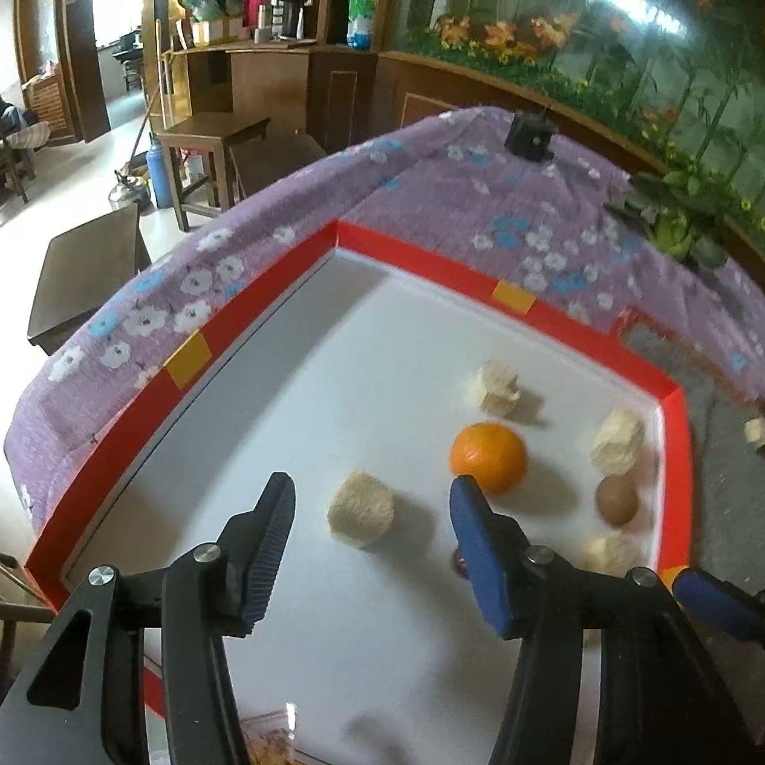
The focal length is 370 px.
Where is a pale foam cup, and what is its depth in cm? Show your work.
Pixel: (361, 508)
Edge pixels: (345, 544), (380, 479)
Size in pixels = √((380 − 345)² + (544 − 479)²) = 74 px
Actual size ≈ 2.8 cm
Distance from the camera = focal length × actual size ÷ size in pixels = 370 × 2.8 ÷ 74 = 14.0 cm
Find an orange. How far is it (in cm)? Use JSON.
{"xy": [489, 457], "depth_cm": 13.8}
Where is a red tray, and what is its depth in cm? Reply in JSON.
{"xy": [231, 339], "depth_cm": 18.0}
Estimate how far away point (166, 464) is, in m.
0.148
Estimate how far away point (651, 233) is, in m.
0.342
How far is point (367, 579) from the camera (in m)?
0.134
